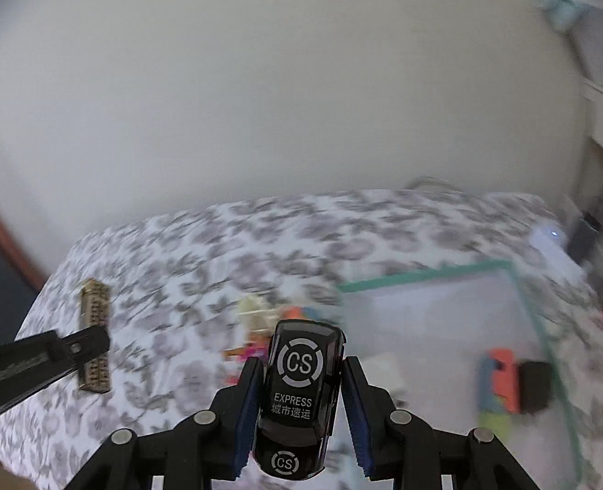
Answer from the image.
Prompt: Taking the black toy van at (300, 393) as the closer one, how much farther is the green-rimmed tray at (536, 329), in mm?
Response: 136 millimeters

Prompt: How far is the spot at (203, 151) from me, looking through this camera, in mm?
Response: 547 millimeters

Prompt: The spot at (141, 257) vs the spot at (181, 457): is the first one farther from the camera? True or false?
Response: true

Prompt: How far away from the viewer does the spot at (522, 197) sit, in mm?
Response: 426 millimeters

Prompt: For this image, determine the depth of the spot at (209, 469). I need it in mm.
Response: 56 millimeters

